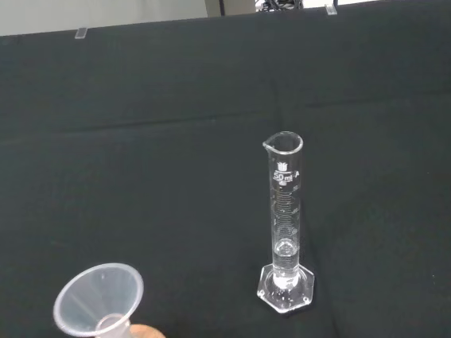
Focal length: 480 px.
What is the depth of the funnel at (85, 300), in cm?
35.4
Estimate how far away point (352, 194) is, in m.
0.60
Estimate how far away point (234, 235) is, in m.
0.56
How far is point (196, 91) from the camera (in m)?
0.79
